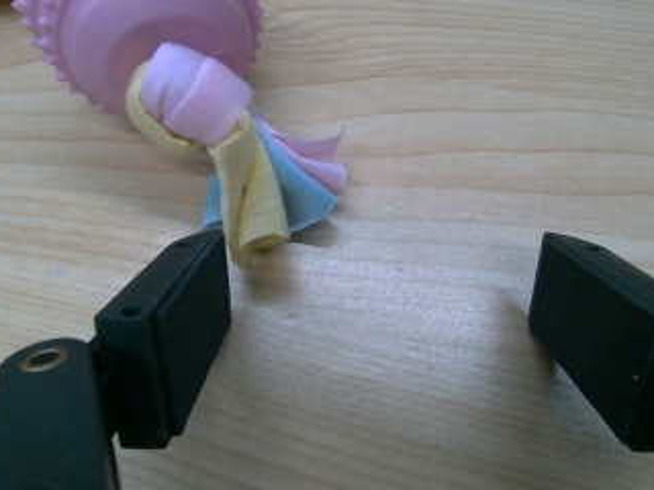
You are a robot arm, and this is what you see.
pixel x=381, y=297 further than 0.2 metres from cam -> no
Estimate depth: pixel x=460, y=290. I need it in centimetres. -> 10.6 centimetres
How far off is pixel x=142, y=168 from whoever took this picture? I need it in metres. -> 0.126 metres
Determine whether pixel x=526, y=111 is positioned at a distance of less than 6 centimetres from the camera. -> no
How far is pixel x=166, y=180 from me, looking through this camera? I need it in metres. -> 0.124 metres
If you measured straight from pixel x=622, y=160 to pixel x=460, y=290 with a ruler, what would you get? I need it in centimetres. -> 6.5 centimetres
